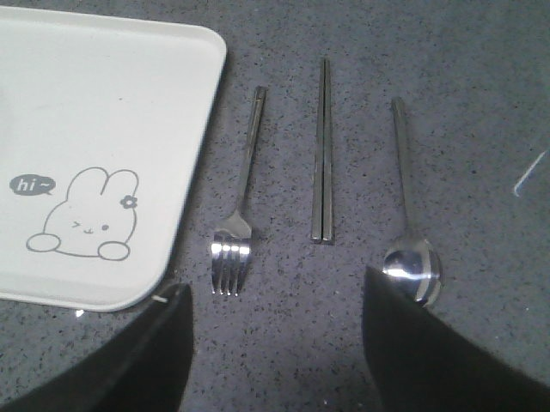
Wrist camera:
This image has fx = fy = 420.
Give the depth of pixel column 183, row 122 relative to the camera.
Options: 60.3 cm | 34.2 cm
34.2 cm

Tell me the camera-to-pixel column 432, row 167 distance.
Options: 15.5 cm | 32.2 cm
32.2 cm

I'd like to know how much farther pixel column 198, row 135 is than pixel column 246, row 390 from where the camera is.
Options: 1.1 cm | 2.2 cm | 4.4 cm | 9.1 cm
9.1 cm

